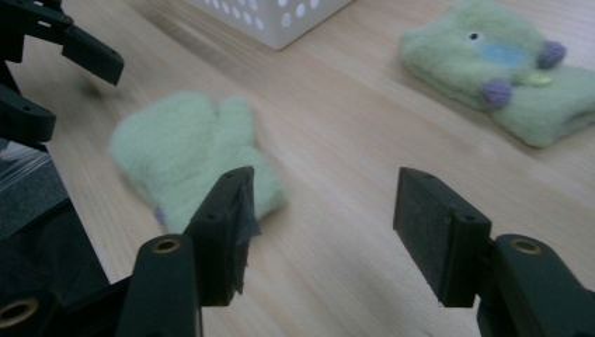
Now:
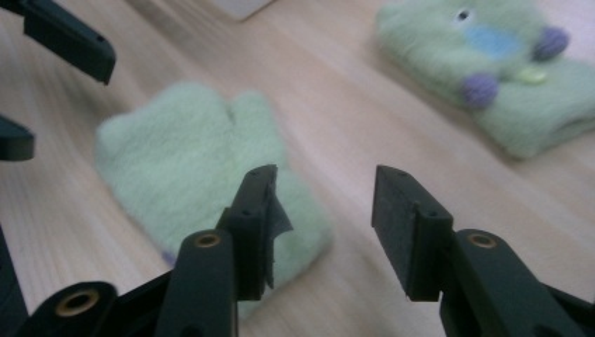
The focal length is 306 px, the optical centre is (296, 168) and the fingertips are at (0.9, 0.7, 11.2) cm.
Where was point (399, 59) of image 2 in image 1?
[423, 74]
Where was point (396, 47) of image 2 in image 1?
[420, 63]
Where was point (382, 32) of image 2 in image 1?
[407, 52]
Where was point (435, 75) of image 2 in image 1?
[457, 83]
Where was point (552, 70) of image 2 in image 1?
[555, 75]
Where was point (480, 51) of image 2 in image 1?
[494, 62]
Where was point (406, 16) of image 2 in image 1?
[427, 38]
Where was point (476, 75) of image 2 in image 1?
[492, 80]
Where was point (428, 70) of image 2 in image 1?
[450, 80]
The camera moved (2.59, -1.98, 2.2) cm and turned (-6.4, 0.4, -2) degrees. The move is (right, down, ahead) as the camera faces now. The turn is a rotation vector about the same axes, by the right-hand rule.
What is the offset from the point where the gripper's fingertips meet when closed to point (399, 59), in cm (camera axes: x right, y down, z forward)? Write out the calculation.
In image 1: (423, 74)
Lens distortion: small
With the camera's turn undone = (423, 74) rotated by (6.4, -0.4, 2) degrees = (430, 40)
Parallax in x = 430 - 399 = 31 px
Pixels from centre = 430 - 296 = 134 px
Depth = (focal length × move right - pixels from centre × move ahead) / parallax = (306 × 2.59 - 134 × 2.2) / 31 = (792.54 - 294.8) / 31 = 497.74 / 31 = 16.1 cm
Right of the camera = (x - centre x) × depth / focal length = (399 - 296) × 16.1 / 306 = 5.4 cm
Down from the camera = (y - centre y) × depth / focal length = (59 - 168) × 16.1 / 306 = -5.7 cm
Offset = (right, down, depth) - fingertips = (5.4, -5.7, 16.1) - (0.9, 0.7, 11.2) = (4.5, -6.4, 4.9) cm
If I closed now, would that point be between the fingertips? no
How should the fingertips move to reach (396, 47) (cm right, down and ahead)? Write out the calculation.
In image 1: (420, 63)
Lens distortion: small
With the camera's turn undone = (420, 63) rotated by (6.4, -0.4, 2) degrees = (427, 28)
Parallax in x = 427 - 396 = 31 px
Pixels from centre = 427 - 296 = 131 px
Depth = (focal length × move right - pixels from centre × move ahead) / parallax = (306 × 2.59 - 131 × 2.2) / 31 = (792.54 - 288.2) / 31 = 504.34 / 31 = 16.3 cm
Right of the camera = (x - centre x) × depth / focal length = (396 - 296) × 16.3 / 306 = 5.3 cm
Down from the camera = (y - centre y) × depth / focal length = (47 - 168) × 16.3 / 306 = -6.4 cm
Offset = (right, down, depth) - fingertips = (5.3, -6.4, 16.3) - (0.9, 0.7, 11.2) = (4.4, -7.1, 5.1) cm
If I closed now, would that point be between the fingertips? no
